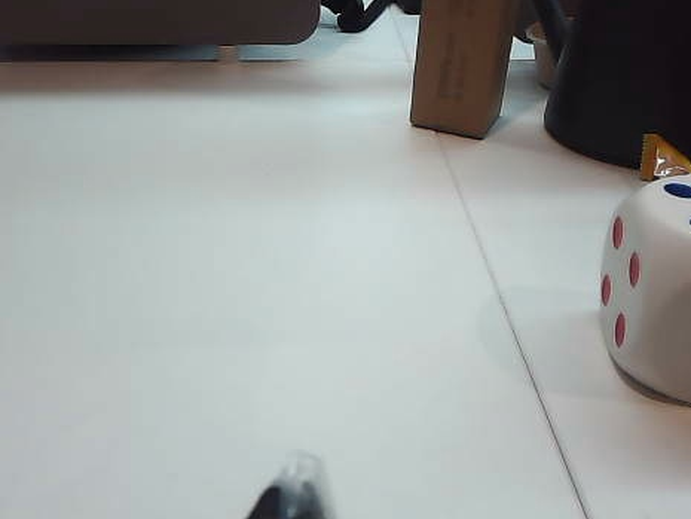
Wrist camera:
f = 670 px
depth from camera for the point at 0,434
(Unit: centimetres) 30.1 centimetres
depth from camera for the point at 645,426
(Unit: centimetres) 30.9 centimetres
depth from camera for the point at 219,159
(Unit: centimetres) 54.4 centimetres
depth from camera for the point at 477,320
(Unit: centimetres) 37.2 centimetres
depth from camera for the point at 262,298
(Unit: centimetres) 38.6 centimetres
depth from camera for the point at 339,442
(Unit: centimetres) 29.9 centimetres
